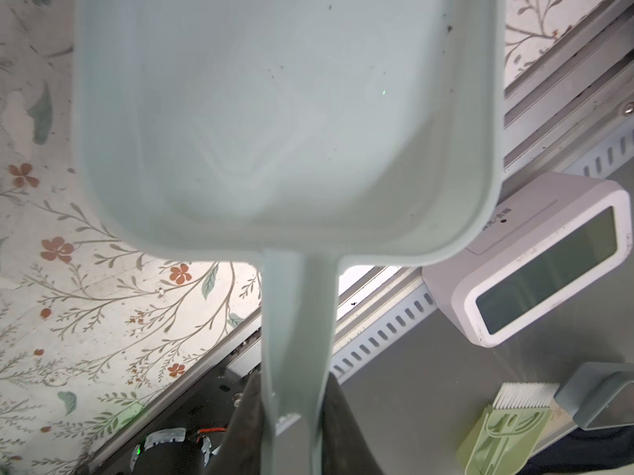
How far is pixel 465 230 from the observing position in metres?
0.080

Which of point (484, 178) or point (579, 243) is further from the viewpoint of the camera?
point (579, 243)

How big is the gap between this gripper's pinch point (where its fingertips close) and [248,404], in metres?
0.021

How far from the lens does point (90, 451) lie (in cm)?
23.6

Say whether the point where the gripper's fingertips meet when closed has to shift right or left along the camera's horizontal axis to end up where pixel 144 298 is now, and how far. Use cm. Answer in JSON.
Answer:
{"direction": "left", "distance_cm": 12.1}

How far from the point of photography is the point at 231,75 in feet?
0.302

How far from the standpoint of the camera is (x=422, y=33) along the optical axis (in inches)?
3.85

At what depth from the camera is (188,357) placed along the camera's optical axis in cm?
22.3

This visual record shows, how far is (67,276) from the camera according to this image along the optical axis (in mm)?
168

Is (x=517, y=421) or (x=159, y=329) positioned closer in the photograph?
(x=159, y=329)

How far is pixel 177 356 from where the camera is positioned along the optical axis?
220 millimetres

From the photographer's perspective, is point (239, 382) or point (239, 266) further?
point (239, 382)

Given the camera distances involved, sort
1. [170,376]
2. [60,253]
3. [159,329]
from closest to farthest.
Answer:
[60,253]
[159,329]
[170,376]

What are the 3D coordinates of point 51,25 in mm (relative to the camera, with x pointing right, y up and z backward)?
(-133, 100, -120)

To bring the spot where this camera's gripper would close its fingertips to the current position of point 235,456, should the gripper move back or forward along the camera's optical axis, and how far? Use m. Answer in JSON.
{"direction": "back", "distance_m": 0.034}

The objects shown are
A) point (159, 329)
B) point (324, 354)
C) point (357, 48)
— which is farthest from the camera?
point (159, 329)

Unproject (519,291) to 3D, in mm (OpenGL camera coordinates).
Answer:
(153, -39, -219)

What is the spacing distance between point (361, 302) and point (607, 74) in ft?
0.817

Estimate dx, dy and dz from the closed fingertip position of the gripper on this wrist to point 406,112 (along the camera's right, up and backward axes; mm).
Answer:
(42, 93, -7)

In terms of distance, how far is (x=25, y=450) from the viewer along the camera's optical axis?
216 mm

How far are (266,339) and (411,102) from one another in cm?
9.1

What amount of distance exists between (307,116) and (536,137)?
225 millimetres

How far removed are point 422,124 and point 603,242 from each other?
0.703ft

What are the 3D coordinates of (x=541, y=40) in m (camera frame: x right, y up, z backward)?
(0.151, 0.125, -0.198)

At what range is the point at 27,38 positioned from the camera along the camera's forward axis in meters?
0.119

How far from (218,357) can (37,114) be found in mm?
202

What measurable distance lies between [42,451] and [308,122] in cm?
35.9
